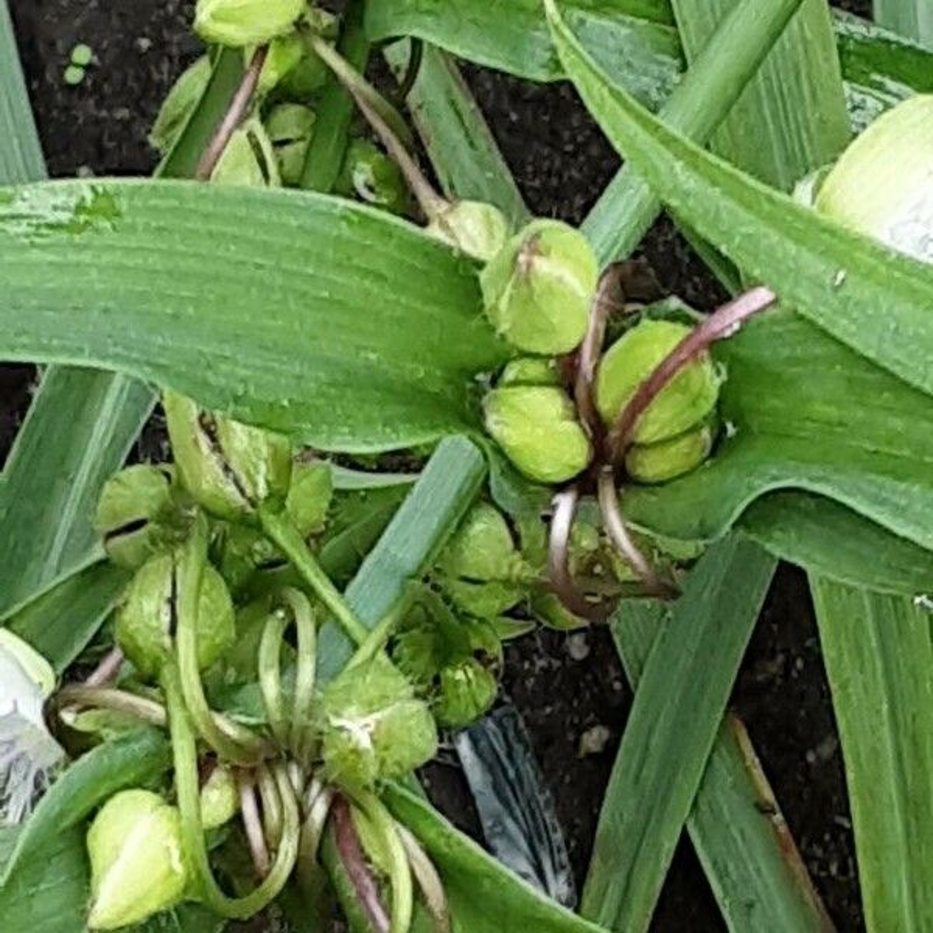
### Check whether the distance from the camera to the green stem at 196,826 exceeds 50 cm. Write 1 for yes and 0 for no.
0

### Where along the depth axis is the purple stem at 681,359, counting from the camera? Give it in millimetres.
208 mm

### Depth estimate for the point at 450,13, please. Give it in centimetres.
25.5 cm

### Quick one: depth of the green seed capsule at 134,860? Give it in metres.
0.204 m

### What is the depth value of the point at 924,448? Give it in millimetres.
205 mm

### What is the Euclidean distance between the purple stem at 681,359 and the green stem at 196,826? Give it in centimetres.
4.4 cm

